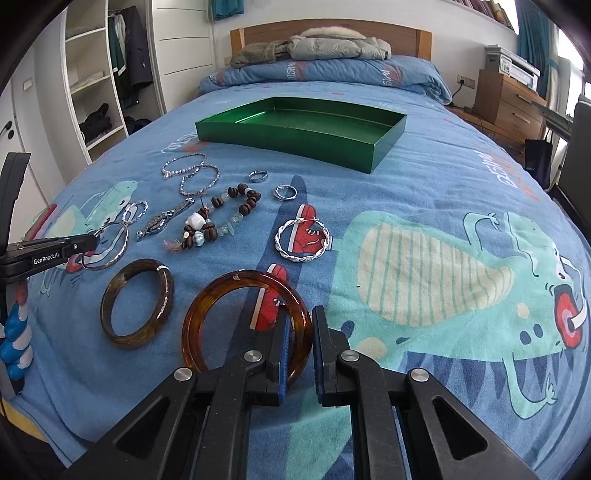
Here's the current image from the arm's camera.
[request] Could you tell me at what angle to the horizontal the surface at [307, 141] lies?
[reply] 85°.
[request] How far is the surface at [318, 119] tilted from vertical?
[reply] 89°.
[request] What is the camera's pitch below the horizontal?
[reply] 47°.
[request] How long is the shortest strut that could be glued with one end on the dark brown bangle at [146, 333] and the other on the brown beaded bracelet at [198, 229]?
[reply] 2 centimeters.
